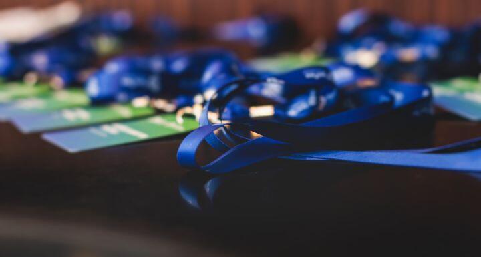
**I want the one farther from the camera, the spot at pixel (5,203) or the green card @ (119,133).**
green card @ (119,133)

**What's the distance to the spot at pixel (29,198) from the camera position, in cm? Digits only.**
55.8

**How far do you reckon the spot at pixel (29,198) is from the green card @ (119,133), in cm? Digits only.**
15.5

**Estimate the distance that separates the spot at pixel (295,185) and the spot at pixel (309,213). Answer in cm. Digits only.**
4.4

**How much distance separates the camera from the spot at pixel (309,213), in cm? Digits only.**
52.7

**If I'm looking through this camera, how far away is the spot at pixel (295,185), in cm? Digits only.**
56.8

